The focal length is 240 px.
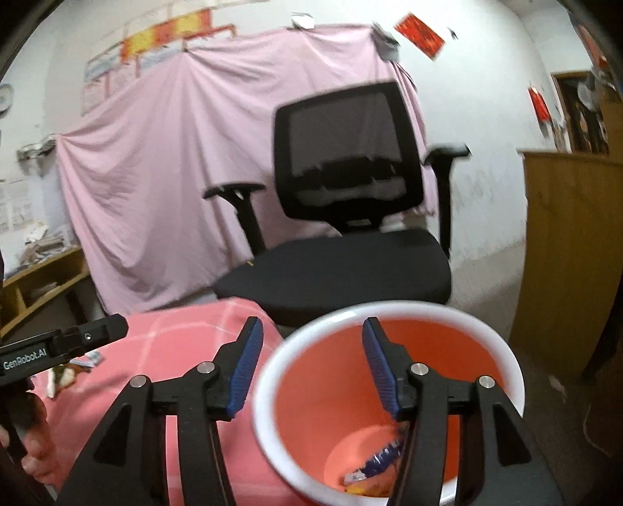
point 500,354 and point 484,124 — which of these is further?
point 484,124

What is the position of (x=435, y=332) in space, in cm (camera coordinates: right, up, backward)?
(17.2, -9.9, -28.3)

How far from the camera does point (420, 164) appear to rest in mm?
578

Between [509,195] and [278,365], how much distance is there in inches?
80.80

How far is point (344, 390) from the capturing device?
1.064ft

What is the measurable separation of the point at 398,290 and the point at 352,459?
337 mm

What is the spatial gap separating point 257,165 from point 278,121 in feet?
0.83

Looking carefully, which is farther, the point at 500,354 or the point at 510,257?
the point at 510,257

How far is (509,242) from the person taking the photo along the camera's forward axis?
1463 mm

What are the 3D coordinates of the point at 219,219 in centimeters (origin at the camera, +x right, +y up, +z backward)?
(-37.7, 17.2, -95.2)

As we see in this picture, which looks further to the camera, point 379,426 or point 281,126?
point 281,126

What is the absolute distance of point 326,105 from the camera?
683mm

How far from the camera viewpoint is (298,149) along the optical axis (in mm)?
734

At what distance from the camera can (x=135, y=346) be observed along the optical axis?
0.804ft

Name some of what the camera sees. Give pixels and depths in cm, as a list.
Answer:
- black office chair (346,194): 73.7 cm
- pink sheet (175,155): 86.9 cm
- bin (502,350): 18.5 cm

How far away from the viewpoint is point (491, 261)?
136.2 centimetres

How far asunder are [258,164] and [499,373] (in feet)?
3.37

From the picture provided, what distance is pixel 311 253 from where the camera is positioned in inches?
23.01
